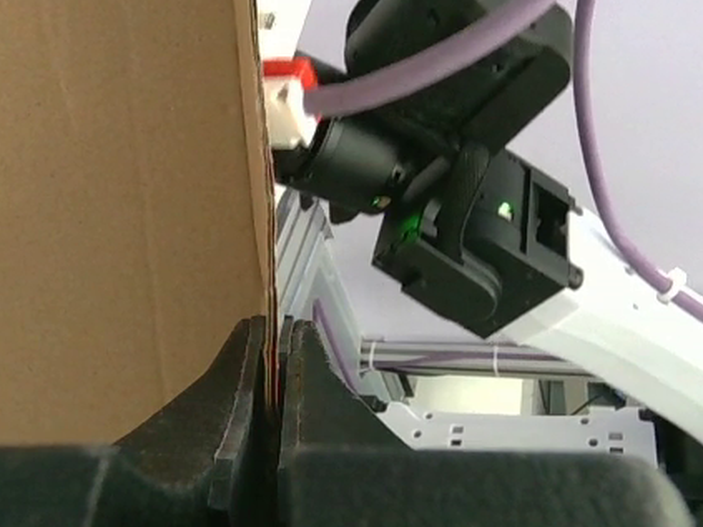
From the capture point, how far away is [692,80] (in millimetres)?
554

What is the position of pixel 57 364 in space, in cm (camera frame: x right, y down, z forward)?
(-6.7, 2.3, 14.4)

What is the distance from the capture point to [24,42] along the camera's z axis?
0.458ft

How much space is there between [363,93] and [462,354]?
69.7 cm

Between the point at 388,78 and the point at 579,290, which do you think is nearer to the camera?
the point at 388,78

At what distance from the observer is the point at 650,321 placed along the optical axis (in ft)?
1.040

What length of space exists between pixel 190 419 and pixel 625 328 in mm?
274

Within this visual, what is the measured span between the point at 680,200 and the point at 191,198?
2.012 ft

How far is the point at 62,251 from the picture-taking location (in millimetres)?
142

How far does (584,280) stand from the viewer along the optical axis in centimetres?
30.0

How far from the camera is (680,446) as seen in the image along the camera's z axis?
0.412m

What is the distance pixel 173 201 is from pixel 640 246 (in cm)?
64.5

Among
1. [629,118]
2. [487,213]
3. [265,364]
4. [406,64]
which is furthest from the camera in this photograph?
[629,118]

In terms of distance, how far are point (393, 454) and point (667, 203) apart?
0.690m

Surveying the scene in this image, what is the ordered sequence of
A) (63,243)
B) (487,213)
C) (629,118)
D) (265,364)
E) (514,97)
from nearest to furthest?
(265,364) → (63,243) → (514,97) → (487,213) → (629,118)

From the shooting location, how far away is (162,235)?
14.4cm

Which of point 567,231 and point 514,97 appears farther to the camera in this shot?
point 567,231

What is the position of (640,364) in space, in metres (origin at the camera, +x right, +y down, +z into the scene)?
(0.142, 0.050, 0.329)

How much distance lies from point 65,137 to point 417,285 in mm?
176

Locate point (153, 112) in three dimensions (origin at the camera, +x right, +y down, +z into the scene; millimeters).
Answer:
(-44, -34, 142)

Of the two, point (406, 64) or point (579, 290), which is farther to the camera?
point (579, 290)

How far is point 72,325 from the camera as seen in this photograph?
143 millimetres

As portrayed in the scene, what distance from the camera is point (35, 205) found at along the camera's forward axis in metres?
0.141
